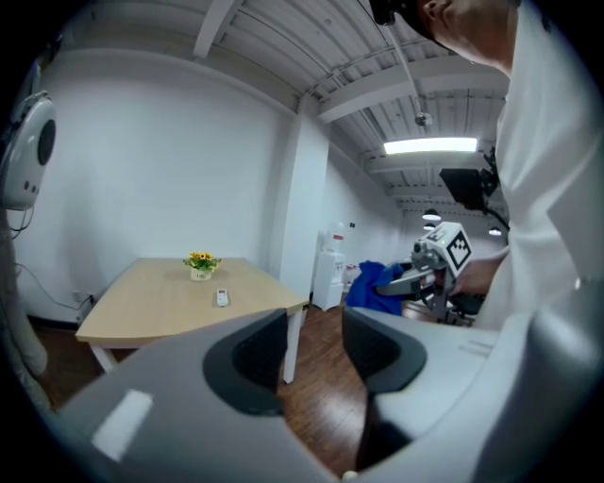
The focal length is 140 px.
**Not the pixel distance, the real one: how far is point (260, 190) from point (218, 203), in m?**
0.46 m

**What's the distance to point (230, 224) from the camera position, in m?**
1.27 m

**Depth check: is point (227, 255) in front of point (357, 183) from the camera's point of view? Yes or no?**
yes

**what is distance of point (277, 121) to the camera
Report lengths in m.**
1.42 m

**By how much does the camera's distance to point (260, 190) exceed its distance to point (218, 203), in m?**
0.26 m

